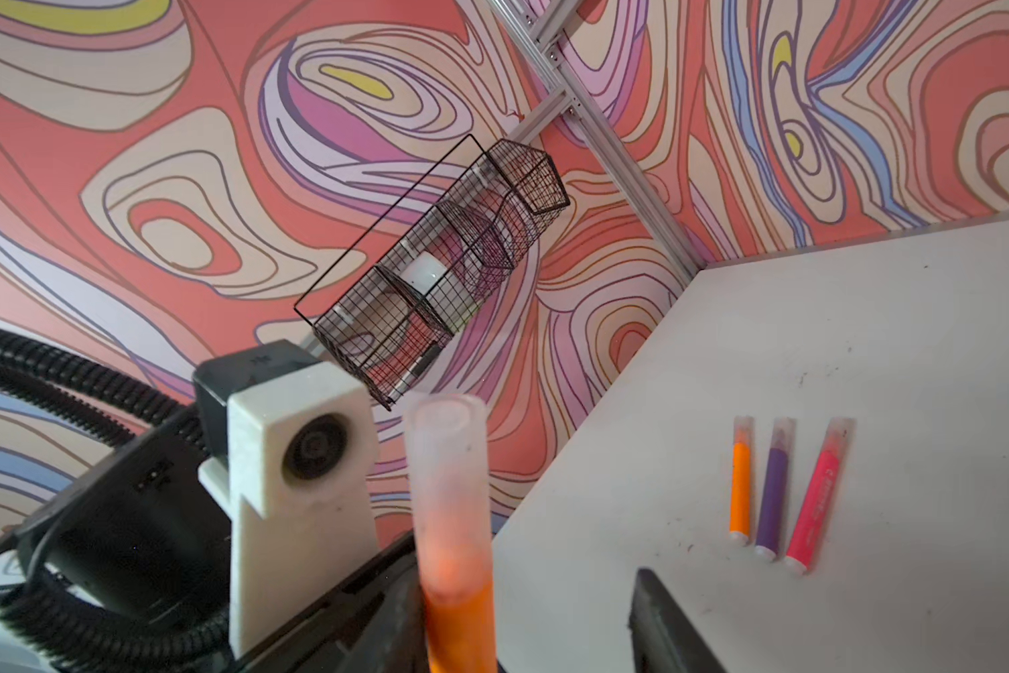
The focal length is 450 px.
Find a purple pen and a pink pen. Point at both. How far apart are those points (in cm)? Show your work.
Purple pen: at (780, 444), depth ≈ 41.8 cm
Pink pen: at (816, 503), depth ≈ 35.3 cm
Offset across the image ≈ 3.0 cm
Depth offset = 41.8 - 35.3 = 6.5 cm
Distance = √(offset across the image² + depth offset²) = √(3.0² + 6.5²) = 7.2 cm
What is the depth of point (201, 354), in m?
0.601
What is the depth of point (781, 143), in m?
0.581
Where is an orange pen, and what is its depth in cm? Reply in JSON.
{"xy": [740, 500], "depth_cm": 40.1}
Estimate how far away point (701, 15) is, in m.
0.547
